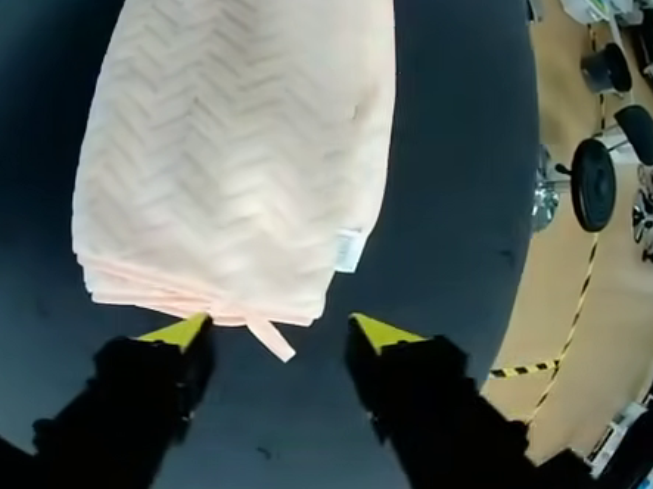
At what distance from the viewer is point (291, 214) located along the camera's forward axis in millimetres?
177

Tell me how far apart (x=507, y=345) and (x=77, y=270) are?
1443 millimetres

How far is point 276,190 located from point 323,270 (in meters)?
0.054

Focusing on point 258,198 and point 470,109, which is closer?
point 258,198

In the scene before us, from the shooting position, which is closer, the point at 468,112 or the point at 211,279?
the point at 211,279

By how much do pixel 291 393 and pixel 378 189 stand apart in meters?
0.168

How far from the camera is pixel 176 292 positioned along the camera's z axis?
166mm

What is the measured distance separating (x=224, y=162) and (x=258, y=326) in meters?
0.097

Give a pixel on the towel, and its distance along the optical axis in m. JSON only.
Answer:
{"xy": [248, 84], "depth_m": 0.164}

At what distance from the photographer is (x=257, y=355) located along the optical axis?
0.708ft

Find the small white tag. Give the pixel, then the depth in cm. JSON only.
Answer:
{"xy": [348, 249], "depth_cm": 20.8}

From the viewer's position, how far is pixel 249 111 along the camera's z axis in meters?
0.165

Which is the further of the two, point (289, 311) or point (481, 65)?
point (481, 65)

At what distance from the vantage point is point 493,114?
21.7 cm

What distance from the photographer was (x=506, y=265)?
0.779 ft

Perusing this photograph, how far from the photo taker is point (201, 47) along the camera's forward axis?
0.153 meters

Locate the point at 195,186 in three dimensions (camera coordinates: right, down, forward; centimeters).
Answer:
(-7.4, -3.2, 16.3)

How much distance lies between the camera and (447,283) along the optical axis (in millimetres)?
230

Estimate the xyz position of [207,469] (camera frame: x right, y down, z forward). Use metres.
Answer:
(-0.104, 0.224, 0.227)
